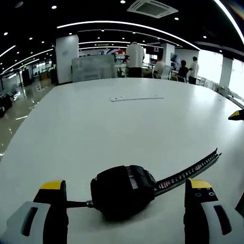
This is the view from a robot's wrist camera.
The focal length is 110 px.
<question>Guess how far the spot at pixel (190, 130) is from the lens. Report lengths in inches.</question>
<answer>11.9 in</answer>
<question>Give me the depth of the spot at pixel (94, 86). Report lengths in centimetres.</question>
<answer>69.8 cm</answer>
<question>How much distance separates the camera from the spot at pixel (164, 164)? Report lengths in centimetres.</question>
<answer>20.5 cm</answer>
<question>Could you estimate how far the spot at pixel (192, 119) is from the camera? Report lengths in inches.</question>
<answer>14.1 in</answer>
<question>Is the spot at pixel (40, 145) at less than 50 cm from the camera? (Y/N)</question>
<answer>Y</answer>
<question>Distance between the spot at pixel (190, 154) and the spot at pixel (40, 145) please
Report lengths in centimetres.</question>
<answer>40.6 cm</answer>
